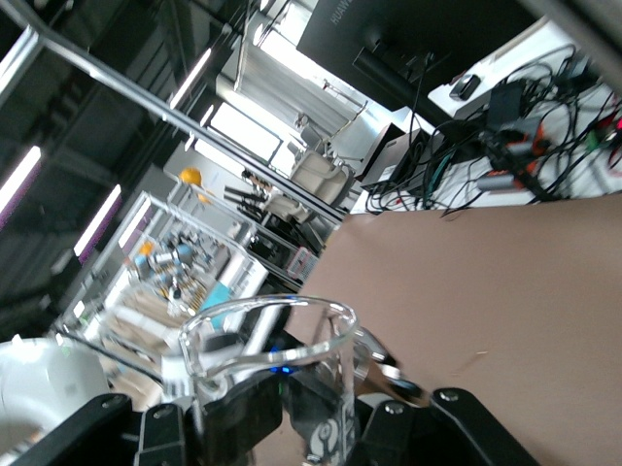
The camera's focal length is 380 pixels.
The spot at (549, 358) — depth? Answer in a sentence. The distance from the camera to the spot at (549, 358) is 412 millimeters.
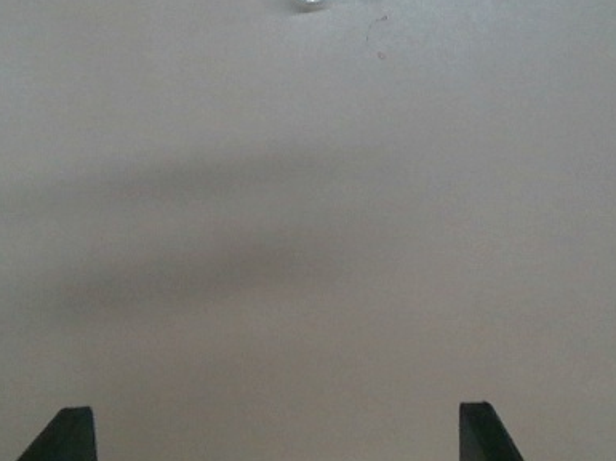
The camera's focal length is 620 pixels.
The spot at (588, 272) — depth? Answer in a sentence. The distance from the camera to the spot at (588, 272) is 647 millimeters.
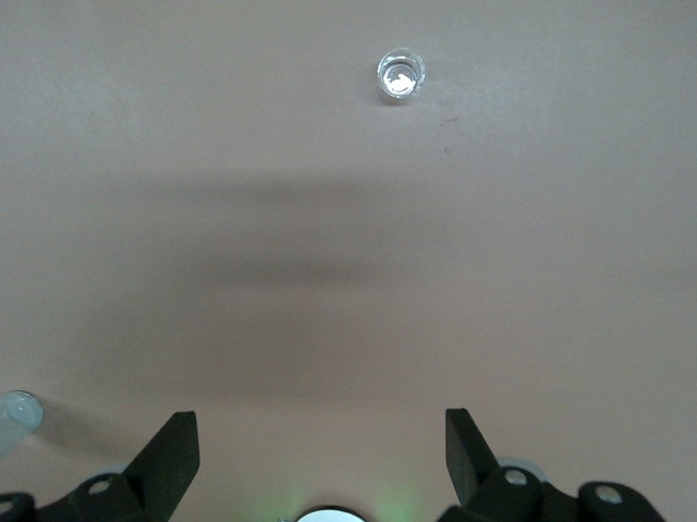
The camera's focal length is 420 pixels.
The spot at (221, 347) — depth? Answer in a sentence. The distance from the camera to the spot at (221, 347) is 609 millimeters.
